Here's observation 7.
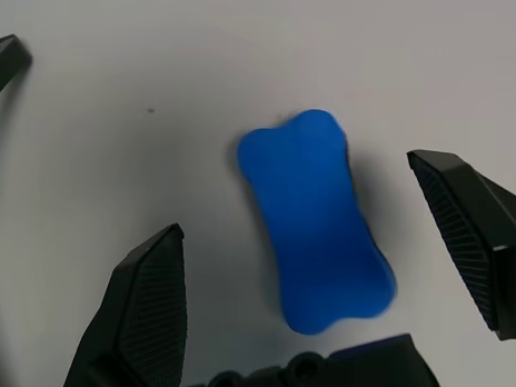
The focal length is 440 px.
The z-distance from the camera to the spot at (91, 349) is 8.2 centimetres.
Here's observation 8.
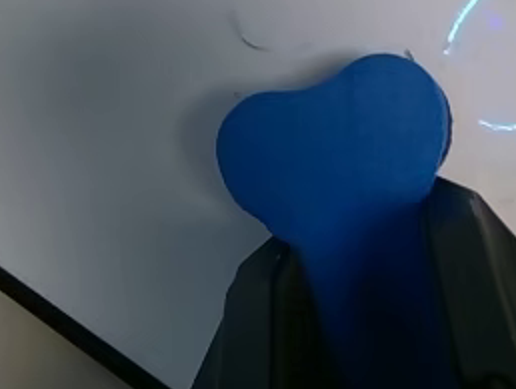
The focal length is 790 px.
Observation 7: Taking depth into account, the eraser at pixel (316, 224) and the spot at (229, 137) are 4.2 centimetres apart.
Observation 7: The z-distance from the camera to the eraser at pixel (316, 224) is 14.0 centimetres.
